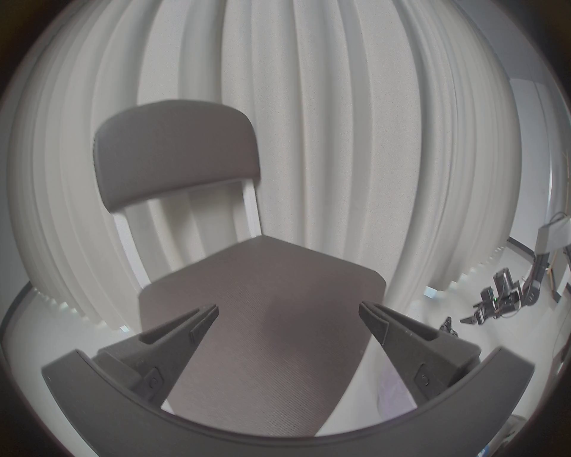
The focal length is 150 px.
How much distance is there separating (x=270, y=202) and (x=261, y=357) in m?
0.354

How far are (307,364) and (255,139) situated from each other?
46.9 cm

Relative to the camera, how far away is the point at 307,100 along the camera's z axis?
0.293 m

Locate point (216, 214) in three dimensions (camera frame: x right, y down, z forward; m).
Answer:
(-0.201, -0.042, 0.428)

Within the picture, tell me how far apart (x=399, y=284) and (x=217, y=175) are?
704mm

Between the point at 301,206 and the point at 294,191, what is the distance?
0.051 metres

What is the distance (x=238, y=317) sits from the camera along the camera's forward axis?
0.666 feet

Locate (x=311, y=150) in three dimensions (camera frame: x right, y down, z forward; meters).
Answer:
(0.063, -0.188, 0.344)

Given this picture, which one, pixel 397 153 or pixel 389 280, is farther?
pixel 389 280

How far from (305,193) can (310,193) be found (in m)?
0.018

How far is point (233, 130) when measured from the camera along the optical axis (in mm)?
327

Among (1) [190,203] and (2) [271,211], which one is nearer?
(1) [190,203]

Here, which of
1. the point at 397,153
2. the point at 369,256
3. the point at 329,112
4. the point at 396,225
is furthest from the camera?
the point at 369,256

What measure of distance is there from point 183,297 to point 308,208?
36.5 centimetres

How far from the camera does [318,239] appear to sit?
408mm

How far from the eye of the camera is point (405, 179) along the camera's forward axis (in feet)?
1.111

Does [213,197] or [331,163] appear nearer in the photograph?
[331,163]

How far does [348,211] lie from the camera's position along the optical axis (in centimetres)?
33.1

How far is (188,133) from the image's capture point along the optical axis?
0.261 meters

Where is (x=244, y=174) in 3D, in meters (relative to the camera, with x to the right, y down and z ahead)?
(-0.110, -0.145, 0.391)

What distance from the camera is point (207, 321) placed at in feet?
0.264

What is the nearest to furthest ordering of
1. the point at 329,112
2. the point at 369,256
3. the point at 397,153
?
1. the point at 329,112
2. the point at 397,153
3. the point at 369,256

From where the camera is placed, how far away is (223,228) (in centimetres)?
45.7
